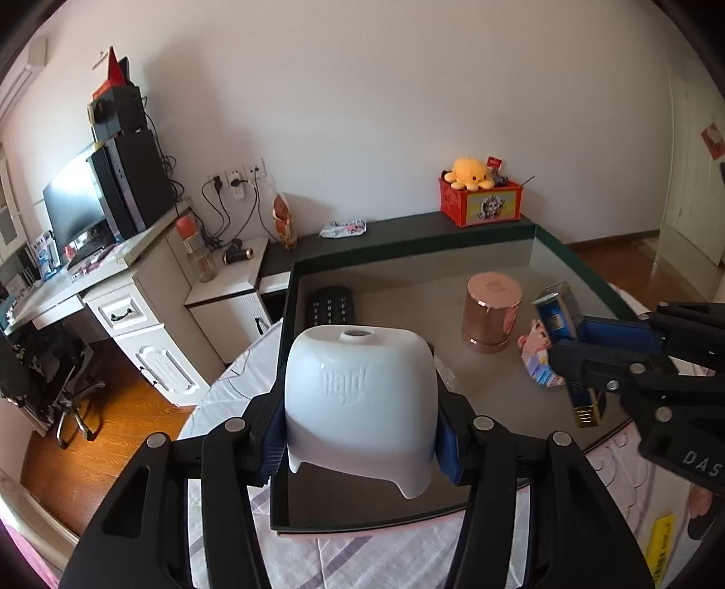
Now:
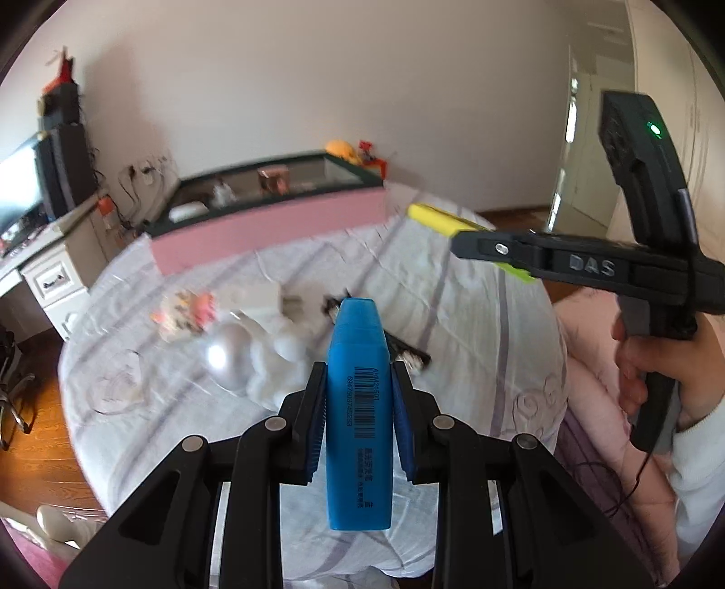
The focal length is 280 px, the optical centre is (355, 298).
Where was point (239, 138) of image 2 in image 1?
[349, 149]
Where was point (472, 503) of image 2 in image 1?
on the gripper
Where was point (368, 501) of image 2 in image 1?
moved
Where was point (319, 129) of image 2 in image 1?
[442, 142]
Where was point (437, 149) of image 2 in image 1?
[563, 169]
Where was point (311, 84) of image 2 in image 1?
[429, 87]
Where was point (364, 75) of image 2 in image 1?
[486, 79]
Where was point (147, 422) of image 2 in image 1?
out of view
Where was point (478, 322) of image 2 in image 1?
out of view
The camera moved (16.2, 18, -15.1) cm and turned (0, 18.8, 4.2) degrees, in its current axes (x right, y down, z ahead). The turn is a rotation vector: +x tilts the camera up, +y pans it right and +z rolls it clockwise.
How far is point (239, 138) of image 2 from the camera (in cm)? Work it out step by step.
In image 1: (349, 149)
Lens distortion: too large to triangulate
Estimated depth ≈ 110.9 cm
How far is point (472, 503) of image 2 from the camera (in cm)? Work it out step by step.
In image 1: it moves with the camera, so can't triangulate
Estimated depth ≈ 4.4 cm
